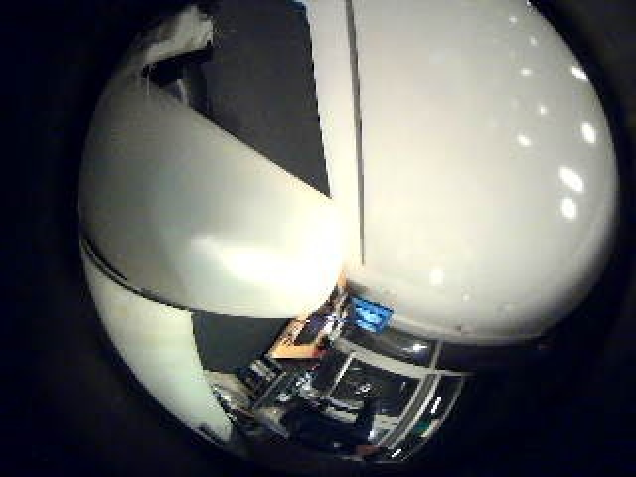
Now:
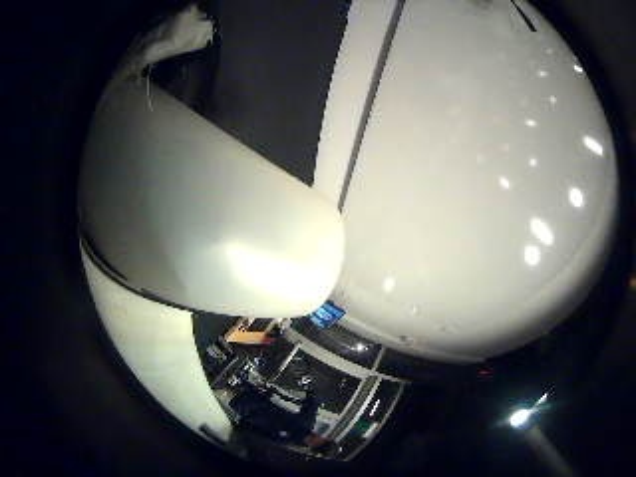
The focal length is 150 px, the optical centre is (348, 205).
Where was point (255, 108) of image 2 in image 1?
[252, 119]
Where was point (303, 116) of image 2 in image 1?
[299, 118]
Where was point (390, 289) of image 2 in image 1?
[438, 279]
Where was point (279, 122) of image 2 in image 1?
[278, 127]
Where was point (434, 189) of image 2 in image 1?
[450, 151]
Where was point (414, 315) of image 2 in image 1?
[465, 301]
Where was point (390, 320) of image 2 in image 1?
[442, 312]
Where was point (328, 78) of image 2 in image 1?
[314, 79]
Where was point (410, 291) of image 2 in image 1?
[456, 273]
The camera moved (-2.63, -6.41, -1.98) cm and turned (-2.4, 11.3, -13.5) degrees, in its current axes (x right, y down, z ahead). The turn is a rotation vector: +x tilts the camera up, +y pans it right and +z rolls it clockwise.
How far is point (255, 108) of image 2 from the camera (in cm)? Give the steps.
In image 1: (252, 119)
Lens distortion: too large to triangulate
Depth ≈ 25.4 cm
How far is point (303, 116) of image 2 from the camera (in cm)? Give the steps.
In image 1: (299, 118)
Lens distortion: too large to triangulate
Depth ≈ 39.8 cm
